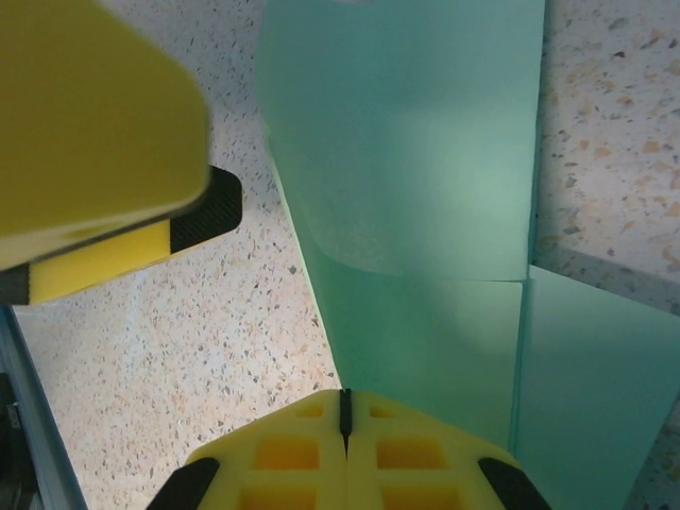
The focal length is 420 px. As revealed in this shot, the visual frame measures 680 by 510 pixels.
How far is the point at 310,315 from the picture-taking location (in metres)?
0.151

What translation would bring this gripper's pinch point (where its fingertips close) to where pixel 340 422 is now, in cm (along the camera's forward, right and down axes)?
(-1.9, -0.2, -0.6)

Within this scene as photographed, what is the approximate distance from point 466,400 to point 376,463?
0.171ft

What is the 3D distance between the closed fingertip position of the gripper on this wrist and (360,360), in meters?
0.041

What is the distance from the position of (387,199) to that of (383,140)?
21 mm

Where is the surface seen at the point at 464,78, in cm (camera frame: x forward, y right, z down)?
(12.1, 3.6, -5.3)

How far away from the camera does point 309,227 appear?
160 mm

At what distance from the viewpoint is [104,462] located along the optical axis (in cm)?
24.9

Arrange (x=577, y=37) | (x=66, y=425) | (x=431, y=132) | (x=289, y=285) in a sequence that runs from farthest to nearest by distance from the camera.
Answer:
(x=66, y=425) → (x=289, y=285) → (x=431, y=132) → (x=577, y=37)

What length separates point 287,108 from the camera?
0.183 m

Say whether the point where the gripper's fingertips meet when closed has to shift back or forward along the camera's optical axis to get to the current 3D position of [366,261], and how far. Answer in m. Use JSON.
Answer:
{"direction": "forward", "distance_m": 0.046}

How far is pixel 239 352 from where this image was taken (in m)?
0.176

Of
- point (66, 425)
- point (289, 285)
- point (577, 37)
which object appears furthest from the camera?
point (66, 425)

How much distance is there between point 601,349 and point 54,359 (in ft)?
1.331

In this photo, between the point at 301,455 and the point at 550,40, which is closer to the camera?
the point at 301,455

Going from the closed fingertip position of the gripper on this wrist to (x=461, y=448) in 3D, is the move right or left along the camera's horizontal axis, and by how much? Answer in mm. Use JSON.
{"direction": "right", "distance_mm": 17}

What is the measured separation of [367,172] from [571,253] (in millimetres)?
71

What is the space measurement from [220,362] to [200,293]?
0.040m

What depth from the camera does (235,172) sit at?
20.4cm

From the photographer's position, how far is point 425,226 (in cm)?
12.3

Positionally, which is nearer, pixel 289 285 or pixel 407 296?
pixel 407 296

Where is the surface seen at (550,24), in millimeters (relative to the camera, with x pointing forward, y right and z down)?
(109, 55, -62)

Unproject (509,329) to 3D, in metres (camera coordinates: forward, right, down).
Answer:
(0.101, 0.041, 0.017)

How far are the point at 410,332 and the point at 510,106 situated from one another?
0.068 metres

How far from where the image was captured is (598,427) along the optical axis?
85 mm

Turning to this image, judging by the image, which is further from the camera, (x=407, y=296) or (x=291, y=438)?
(x=407, y=296)

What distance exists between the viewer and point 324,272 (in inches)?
5.95
